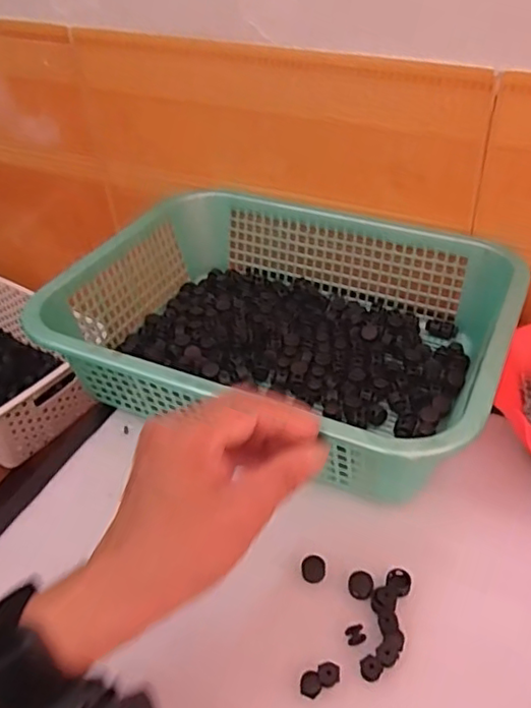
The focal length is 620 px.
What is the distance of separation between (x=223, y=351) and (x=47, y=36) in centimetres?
40.6

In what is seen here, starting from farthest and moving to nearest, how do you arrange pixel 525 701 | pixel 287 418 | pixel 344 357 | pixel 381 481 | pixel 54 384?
pixel 54 384, pixel 344 357, pixel 381 481, pixel 525 701, pixel 287 418

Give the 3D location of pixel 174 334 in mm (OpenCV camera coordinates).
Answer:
(-92, -20, 636)

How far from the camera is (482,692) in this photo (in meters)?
0.38

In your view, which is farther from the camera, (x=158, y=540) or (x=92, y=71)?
(x=92, y=71)

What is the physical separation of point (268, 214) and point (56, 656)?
0.51 metres

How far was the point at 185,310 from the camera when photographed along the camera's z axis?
0.67 m

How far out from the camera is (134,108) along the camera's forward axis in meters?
0.72

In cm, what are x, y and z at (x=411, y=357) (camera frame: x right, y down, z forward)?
(14.0, 0.3, 58.9)

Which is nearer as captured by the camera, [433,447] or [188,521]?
[188,521]

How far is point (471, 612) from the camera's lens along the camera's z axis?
41.9 cm

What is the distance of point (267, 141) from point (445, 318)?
271 millimetres

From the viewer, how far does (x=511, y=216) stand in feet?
1.93

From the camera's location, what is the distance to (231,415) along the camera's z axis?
1.037 ft

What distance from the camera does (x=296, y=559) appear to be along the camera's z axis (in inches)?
17.52

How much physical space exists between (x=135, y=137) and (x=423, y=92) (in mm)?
359

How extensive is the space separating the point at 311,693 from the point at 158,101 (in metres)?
0.61

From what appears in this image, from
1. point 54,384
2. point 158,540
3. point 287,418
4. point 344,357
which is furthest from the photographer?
point 54,384

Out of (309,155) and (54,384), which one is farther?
(54,384)

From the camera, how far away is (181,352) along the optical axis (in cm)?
61.4

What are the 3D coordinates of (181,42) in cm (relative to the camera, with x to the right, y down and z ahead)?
(-8.7, -32.4, 64.2)

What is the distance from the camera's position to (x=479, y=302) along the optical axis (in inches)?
23.82

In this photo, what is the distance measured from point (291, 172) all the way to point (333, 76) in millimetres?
122
